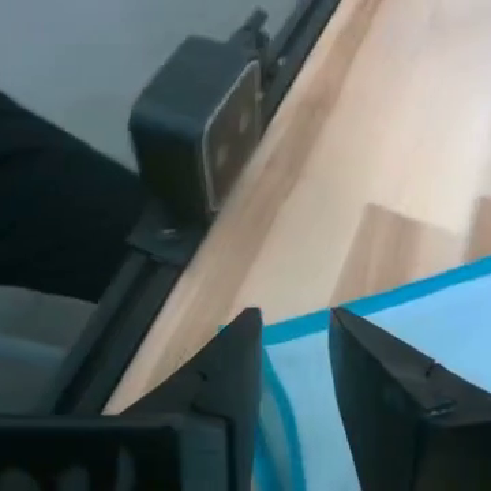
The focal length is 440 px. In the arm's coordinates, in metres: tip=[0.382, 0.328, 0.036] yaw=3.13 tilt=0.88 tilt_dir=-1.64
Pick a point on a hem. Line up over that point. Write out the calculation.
Hem: at (285, 409)
Going straight down, the gripper lands at: (274, 372)
Offset right in the image ≈ 0.004 m
Offset up in the image ≈ -0.012 m
Image right, in the arm's axes = (cos(yaw), sin(yaw)) = (cos(3.13), sin(3.13)) = (-1.000, 0.012)
Image up, in the arm's axes = (-sin(yaw), cos(yaw)) = (-0.012, -1.000)
Move = offset right × image right + offset up × image up = 0.004 × (-1.000, 0.012) + (-0.012) × (-0.012, -1.000) = (-0.004, 0.012) m
Target = tip + move = (0.382, 0.328) + (-0.004, 0.012) = (0.378, 0.340) m
Distance to move = √((-0.004)² + 0.012²) = 0.013 m
Lined up before moving (within 0.02 m)? 0.013 < 0.02, so yes
